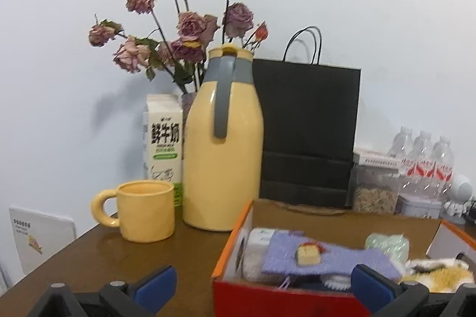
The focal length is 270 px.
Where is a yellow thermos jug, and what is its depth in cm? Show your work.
Pixel: (226, 160)
Opposite edges: (184, 135), (263, 139)
Apparent span = √((263 − 184)² + (139 − 135)²) = 79 px
Physical span ≈ 13.5 cm
Distance from the camera = focal length × physical span / apparent span = 270 × 13.5 / 79 = 46.1 cm
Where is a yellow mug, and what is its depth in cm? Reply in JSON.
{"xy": [145, 211], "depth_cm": 37.5}
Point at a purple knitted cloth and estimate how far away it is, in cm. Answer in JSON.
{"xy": [280, 254], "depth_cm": 28.3}
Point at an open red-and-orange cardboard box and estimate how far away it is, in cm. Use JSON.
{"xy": [284, 306], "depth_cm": 19.3}
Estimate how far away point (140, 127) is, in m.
0.676
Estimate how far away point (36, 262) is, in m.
0.821
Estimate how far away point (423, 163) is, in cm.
61.1
